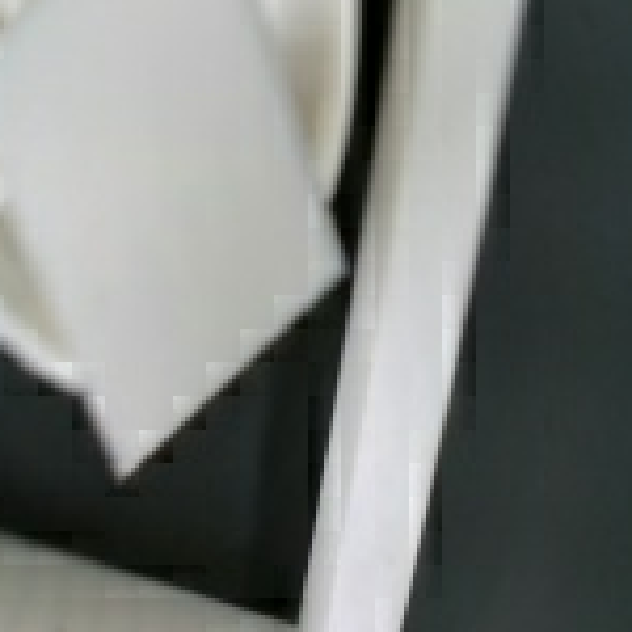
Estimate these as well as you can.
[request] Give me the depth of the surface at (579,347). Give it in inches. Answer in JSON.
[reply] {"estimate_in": 7.8}
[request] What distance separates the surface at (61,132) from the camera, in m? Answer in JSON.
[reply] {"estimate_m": 0.083}
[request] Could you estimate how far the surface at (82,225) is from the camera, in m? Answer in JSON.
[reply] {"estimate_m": 0.085}
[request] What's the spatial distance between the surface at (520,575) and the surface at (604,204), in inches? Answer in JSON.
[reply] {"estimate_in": 2.7}
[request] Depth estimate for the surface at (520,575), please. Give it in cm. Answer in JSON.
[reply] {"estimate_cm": 21.1}
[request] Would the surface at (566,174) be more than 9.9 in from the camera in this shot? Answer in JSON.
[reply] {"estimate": false}
